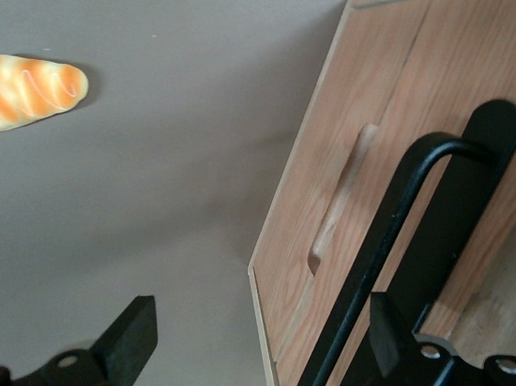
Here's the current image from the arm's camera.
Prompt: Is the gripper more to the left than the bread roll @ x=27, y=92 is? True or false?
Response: false

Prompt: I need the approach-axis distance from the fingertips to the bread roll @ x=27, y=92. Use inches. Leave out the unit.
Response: 7

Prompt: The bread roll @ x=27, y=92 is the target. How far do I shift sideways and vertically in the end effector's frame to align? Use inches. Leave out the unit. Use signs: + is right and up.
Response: -8, 4

